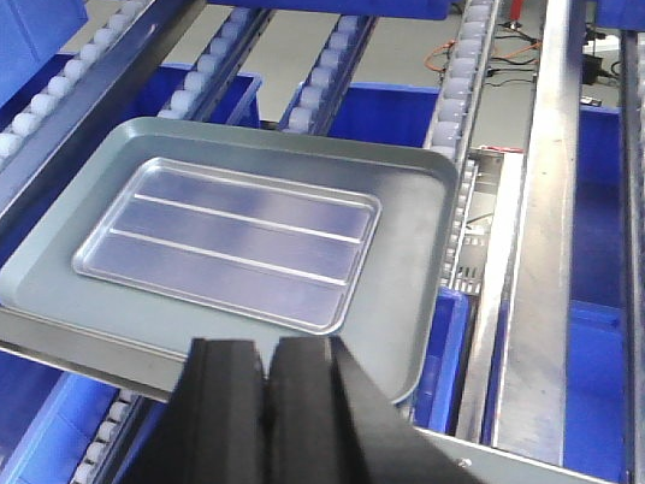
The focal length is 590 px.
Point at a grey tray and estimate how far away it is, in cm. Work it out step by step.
Position in the image: (202, 230)
Edges: (52, 207), (437, 281)
Span in pixels = √((437 - 52)² + (281 - 207)²) = 392 px
True span ≈ 32.4 cm
Distance = focal length · true span / span in pixels = 590 · 32.4 / 392 = 48.8 cm
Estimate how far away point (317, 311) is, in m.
0.417
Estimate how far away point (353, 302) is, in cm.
42.2
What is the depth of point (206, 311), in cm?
42.7
